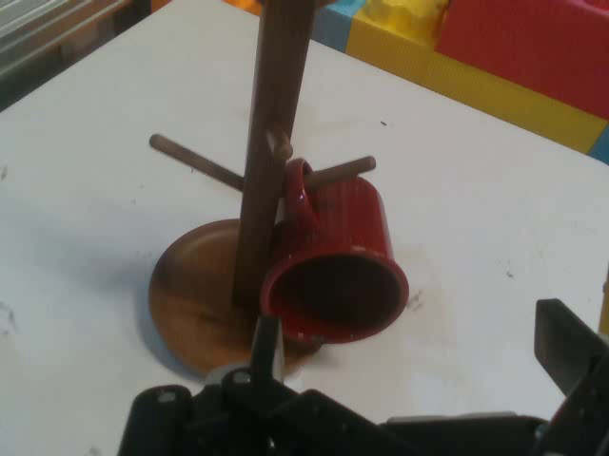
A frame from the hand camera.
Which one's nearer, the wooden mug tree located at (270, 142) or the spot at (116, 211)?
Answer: The wooden mug tree located at (270, 142)
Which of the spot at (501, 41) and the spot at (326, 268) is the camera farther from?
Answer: The spot at (501, 41)
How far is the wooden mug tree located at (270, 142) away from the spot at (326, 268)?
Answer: Roughly 20.2 centimetres
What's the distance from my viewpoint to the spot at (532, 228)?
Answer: Roughly 58.0 centimetres
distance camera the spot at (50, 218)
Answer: Roughly 48.9 centimetres
